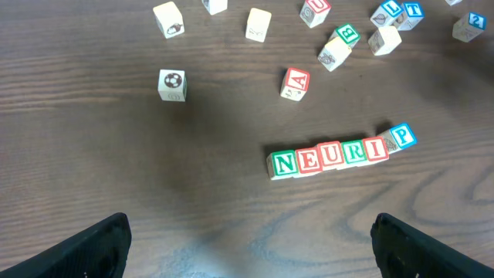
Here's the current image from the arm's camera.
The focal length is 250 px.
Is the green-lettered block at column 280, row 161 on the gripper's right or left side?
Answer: Going by the photo, right.
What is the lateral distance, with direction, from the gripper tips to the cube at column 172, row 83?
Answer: My estimate is 9.4 centimeters to the left.
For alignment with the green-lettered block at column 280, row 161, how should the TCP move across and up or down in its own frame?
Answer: It's 3.8 centimeters to the right and 8.1 centimeters down.
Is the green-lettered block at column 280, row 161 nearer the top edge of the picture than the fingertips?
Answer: Yes.
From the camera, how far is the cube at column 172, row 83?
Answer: The depth is 30.8 centimeters.
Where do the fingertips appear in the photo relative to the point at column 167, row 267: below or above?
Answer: In the photo, the fingertips are above the point at column 167, row 267.
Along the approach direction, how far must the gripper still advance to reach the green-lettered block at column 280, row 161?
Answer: The green-lettered block at column 280, row 161: 18.5 centimeters.
